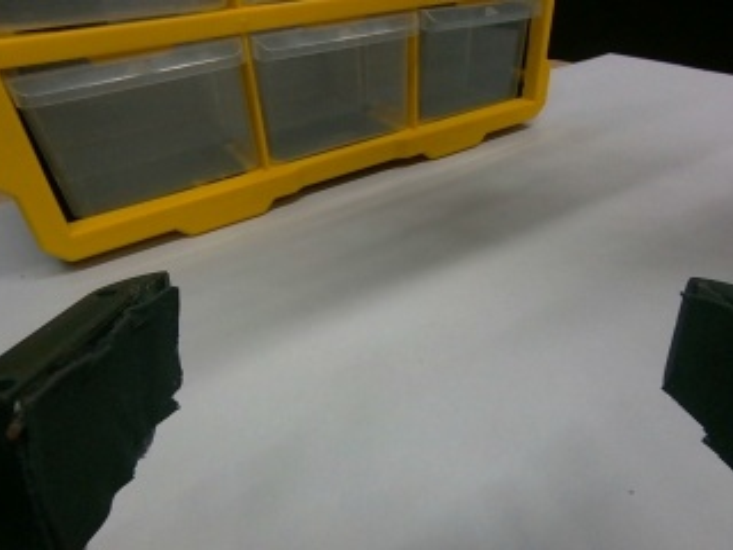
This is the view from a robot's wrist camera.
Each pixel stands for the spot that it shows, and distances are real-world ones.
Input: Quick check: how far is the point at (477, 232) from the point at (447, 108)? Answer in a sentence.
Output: I get 13.9 centimeters.
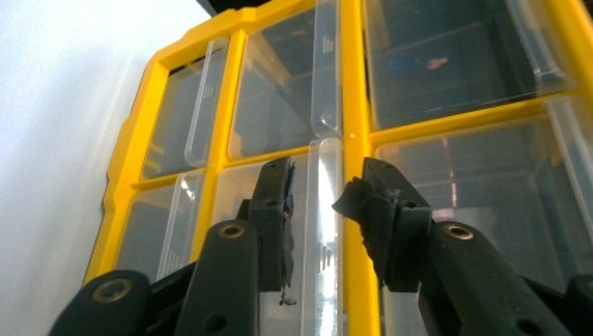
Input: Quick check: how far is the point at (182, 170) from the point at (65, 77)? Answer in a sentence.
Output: I get 12.1 centimeters.
